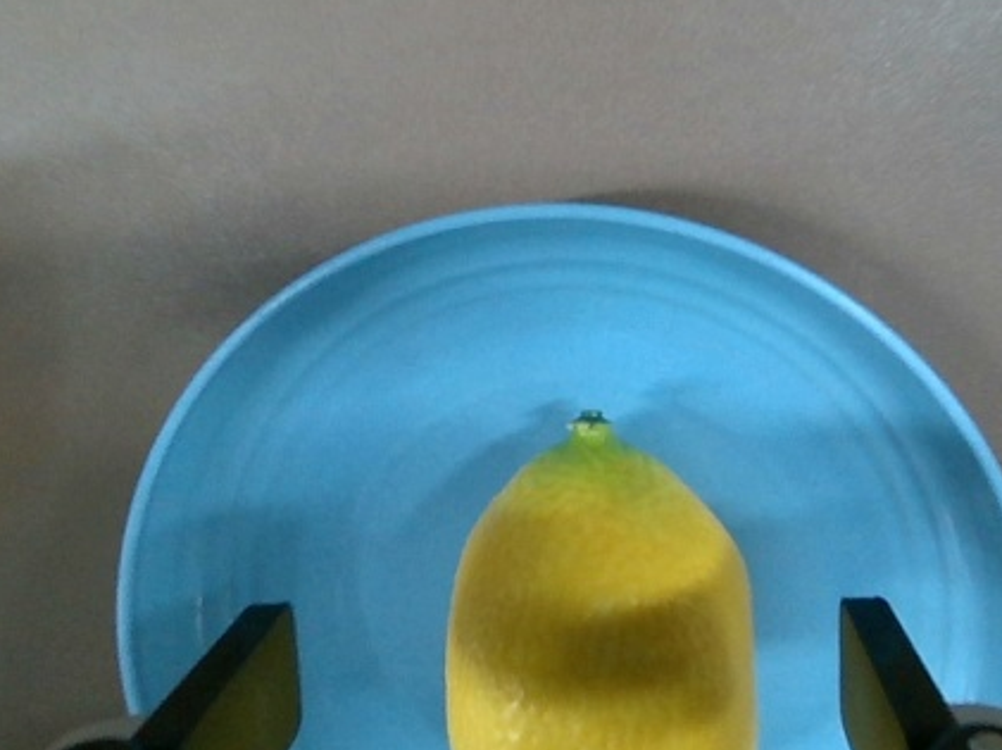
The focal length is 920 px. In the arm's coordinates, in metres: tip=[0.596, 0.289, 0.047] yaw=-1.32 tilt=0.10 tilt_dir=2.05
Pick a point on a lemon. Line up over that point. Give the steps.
Lemon: at (603, 708)
Where the gripper would land: (570, 613)
Error right in the picture ≈ 0.007 m
Error up in the picture ≈ -0.014 m
Picture right, in the arm's axes = (cos(yaw), sin(yaw)) = (cos(-1.32), sin(-1.32)) = (0.248, -0.969)
Picture up, in the arm's axes = (-sin(yaw), cos(yaw)) = (0.969, 0.248)
Move = error right × picture right + error up × picture up = 0.007 × (0.248, -0.969) + (-0.014) × (0.969, 0.248) = (-0.012, -0.010) m
Goal = tip + move = (0.596, 0.289) + (-0.012, -0.010) = (0.584, 0.279) m
Distance to move = √((-0.012)² + (-0.010)²) = 0.016 m
Already lined up (within 0.02 m)? 0.016 < 0.02, so yes
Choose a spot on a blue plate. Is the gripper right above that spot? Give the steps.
Blue plate: at (322, 475)
Where the gripper would land: (570, 613)
Error right in the picture ≈ -0.064 m
Error up in the picture ≈ 0.008 m
Picture right, in the arm's axes = (cos(yaw), sin(yaw)) = (cos(-1.32), sin(-1.32)) = (0.248, -0.969)
Picture up, in the arm's axes = (-sin(yaw), cos(yaw)) = (0.969, 0.248)
Move = error right × picture right + error up × picture up = -0.064 × (0.248, -0.969) + 0.008 × (0.969, 0.248) = (-0.008, 0.064) m
Goal = tip + move = (0.596, 0.289) + (-0.008, 0.064) = (0.588, 0.353) m
Distance to move = √((-0.008)² + 0.064²) = 0.064 m
Lined up (within 0.02 m)? 0.064 ≥ 0.02, so no
